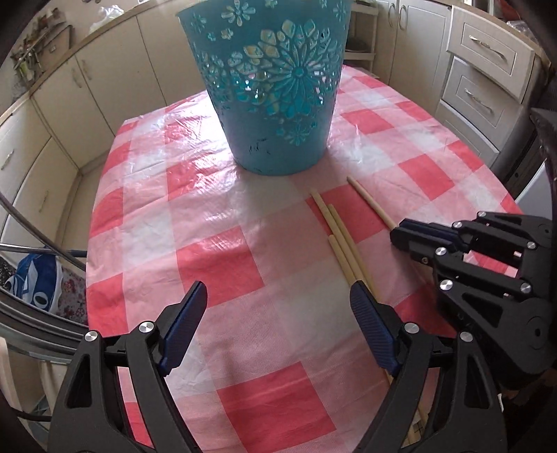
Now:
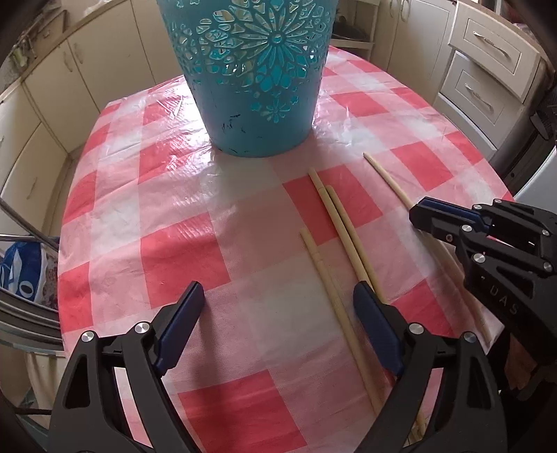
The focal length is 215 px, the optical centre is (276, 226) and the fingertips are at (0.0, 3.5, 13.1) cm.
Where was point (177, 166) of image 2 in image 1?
[206, 184]
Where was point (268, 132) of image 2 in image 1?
[290, 153]
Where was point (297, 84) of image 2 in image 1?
[316, 111]
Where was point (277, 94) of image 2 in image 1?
[299, 120]
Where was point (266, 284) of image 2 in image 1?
[296, 287]
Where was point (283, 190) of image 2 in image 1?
[305, 205]
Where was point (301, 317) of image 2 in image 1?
[327, 314]
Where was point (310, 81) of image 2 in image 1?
[326, 107]
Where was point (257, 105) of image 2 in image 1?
[281, 130]
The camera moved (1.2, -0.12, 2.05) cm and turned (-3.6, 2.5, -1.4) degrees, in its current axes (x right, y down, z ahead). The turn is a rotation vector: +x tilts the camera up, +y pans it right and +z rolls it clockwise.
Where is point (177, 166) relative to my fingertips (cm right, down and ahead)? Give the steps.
Same point in image 1: (206, 184)
Lens distortion: too large to triangulate
Estimated depth ≈ 16.9 cm
Right of the camera ≈ -8.7 cm
Down from the camera ≈ -5.2 cm
Offset = (right, down, depth) - fingertips = (-8.7, -5.2, 16.9) - (0.0, 3.5, 13.1) = (-8.7, -8.7, 3.8) cm
If I closed now, would that point be between the fingertips? no
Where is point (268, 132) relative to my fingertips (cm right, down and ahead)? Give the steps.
Same point in image 1: (290, 153)
Lens distortion: too large to triangulate
Estimated depth ≈ 15.0 cm
Right of the camera ≈ -0.7 cm
Down from the camera ≈ -7.0 cm
Offset = (right, down, depth) - fingertips = (-0.7, -7.0, 15.0) - (0.0, 3.5, 13.1) = (-0.7, -10.5, 1.9) cm
If I closed now, would that point be between the fingertips? no
